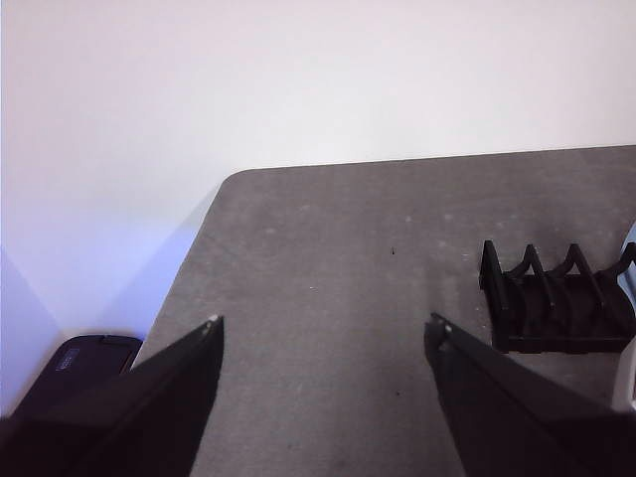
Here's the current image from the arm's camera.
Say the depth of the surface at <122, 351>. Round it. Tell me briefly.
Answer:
Close to 122 cm.
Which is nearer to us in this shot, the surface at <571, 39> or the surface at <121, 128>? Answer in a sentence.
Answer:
That would be the surface at <571, 39>.
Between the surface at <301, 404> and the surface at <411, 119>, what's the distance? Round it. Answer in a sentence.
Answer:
I get 58 cm.
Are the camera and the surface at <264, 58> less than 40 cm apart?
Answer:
No.
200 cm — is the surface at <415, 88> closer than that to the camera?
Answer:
Yes.
